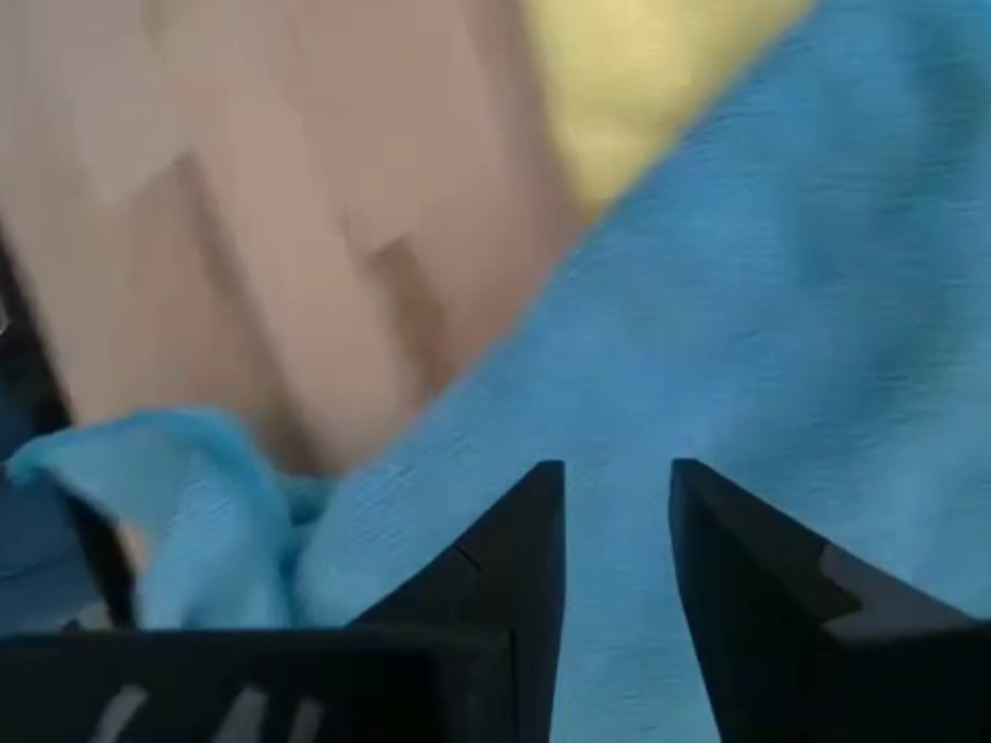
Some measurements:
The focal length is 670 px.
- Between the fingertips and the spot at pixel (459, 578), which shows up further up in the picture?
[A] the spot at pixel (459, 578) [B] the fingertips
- [B] the fingertips
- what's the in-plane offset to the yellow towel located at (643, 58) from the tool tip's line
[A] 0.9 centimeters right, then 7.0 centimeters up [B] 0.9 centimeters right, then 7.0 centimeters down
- [A] 0.9 centimeters right, then 7.0 centimeters up
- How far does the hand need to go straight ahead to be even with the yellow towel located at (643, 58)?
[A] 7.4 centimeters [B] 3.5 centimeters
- [A] 7.4 centimeters
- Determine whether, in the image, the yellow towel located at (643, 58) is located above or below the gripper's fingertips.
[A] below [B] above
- [B] above
